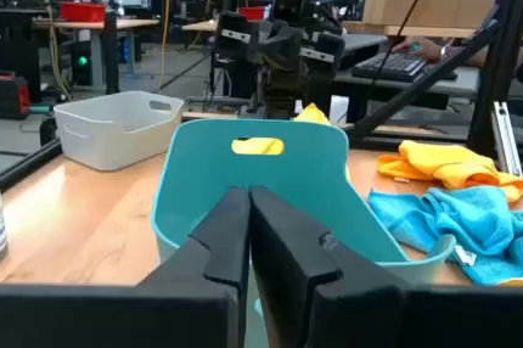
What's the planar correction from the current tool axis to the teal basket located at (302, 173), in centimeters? The alignment correction needed for the teal basket located at (302, 173) in the tool frame is 9.6 cm right and 14.0 cm down.
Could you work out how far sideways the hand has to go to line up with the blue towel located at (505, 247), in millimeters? 281 mm right to line up with the blue towel located at (505, 247).
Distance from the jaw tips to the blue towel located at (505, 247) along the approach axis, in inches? 9.2 in from the fingertips.
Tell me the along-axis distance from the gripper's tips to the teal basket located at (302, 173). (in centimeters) 33.4 cm along the approach axis.
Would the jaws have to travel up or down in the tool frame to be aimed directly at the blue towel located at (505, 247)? To aim directly at the blue towel located at (505, 247), the end effector must shift, in its own frame, down.
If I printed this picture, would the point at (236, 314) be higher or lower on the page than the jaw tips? The point at (236, 314) is lower in the picture.
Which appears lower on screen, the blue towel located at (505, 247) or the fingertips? In the image, the blue towel located at (505, 247) appears lower than the fingertips.
